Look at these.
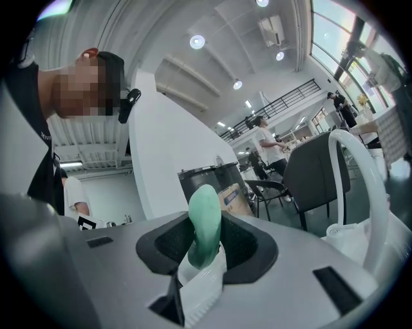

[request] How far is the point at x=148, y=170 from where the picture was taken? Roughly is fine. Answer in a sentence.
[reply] Its depth is about 0.5 m.
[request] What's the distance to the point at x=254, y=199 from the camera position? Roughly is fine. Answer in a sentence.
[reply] It's 1.9 m away.
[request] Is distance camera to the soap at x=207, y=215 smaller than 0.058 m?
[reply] nope
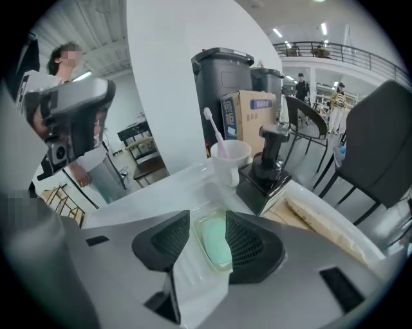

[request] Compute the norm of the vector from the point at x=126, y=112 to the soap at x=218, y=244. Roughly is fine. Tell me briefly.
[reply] approx 3.4 m
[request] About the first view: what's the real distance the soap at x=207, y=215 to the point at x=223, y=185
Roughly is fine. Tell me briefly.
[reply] 1.4 m
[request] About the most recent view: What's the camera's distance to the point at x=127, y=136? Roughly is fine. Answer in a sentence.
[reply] The depth is 1.2 m.
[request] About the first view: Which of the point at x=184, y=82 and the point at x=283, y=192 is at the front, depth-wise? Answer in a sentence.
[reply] The point at x=283, y=192 is closer to the camera.
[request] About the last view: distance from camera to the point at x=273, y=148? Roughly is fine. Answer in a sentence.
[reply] The point at x=273, y=148 sits about 0.1 m away.
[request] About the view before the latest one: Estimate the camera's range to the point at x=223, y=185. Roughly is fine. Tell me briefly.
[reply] Somewhere near 1.5 m.
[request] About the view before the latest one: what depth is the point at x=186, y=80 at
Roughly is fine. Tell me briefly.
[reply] Approximately 3.8 m.
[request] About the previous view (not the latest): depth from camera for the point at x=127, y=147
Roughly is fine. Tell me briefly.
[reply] 2.2 m, roughly.
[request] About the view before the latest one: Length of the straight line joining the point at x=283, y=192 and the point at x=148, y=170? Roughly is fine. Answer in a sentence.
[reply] It comes to 1.3 m.
